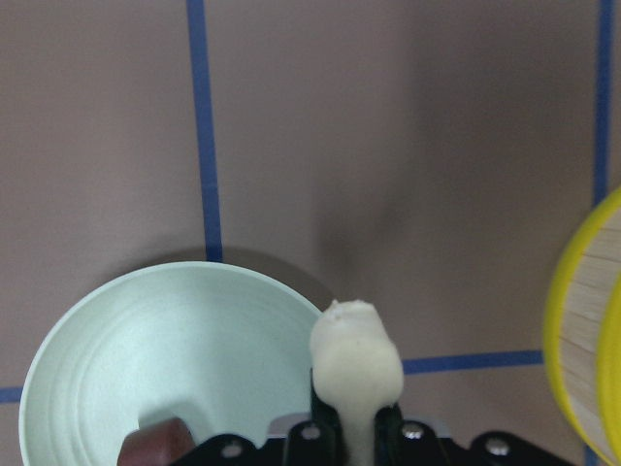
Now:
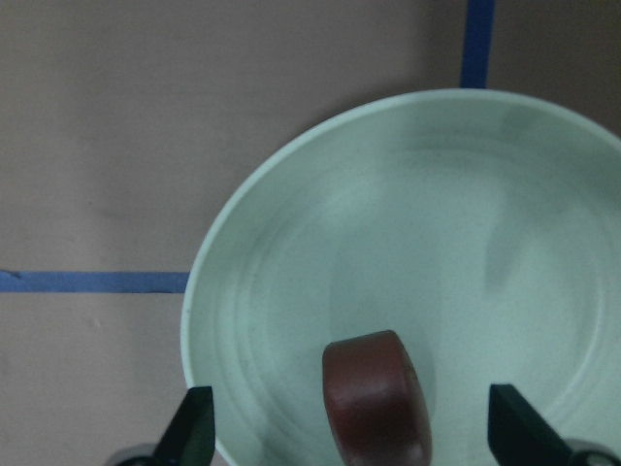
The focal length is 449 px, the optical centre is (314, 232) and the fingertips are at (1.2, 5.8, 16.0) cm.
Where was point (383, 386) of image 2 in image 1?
[161, 455]
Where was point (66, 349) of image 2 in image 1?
out of view
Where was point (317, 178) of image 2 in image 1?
[116, 315]
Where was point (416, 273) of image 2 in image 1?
[192, 374]
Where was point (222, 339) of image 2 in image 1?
[57, 433]
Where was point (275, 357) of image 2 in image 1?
[100, 445]
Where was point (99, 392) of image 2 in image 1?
out of view
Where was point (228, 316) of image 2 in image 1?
[61, 415]
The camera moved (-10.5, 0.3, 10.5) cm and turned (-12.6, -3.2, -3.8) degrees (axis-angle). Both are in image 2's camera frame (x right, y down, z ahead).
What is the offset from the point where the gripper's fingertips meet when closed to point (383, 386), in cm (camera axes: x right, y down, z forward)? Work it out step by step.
In image 1: (161, 455)
Lens distortion: small
Without the rotation = (161, 455) rotated by (12.6, 3.2, 3.8) degrees = (189, 331)
Parallax in x = 189 - 383 = -194 px
Pixels from centre = 189 - 314 = -125 px
Depth = (focal length × move right - pixels from centre × move ahead) / parallax = (449 × (-10.5) - (-125) × 10.5) / (-194) = (-4714.5 - (-1312.5)) / (-194) = -3402 / (-194) = 17.5 cm
Right of the camera = (x - centre x) × depth / focal length = (383 - 314) × 17.5 / 449 = 2.7 cm
Down from the camera = (y - centre y) × depth / focal length = (386 - 232) × 17.5 / 449 = 6.0 cm
Offset = (right, down, depth) - fingertips = (2.7, 6.0, 17.5) - (1.2, 5.8, 16.0) = (1.5, 0.2, 1.5) cm
Between the fingers? maybe
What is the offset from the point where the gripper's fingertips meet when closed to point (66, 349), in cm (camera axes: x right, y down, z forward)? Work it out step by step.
In image 1: out of view, so can't triangulate
Estimated depth ≈ 20.7 cm
Right of the camera = (x - centre x) × depth / focal length = (66 - 314) × 20.7 / 449 = -11.4 cm
Down from the camera = (y - centre y) × depth / focal length = (349 - 232) × 20.7 / 449 = 5.4 cm
Offset = (right, down, depth) - fingertips = (-11.4, 5.4, 20.7) - (1.2, 5.8, 16.0) = (-12.6, -0.4, 4.7) cm
Between the fingers? no
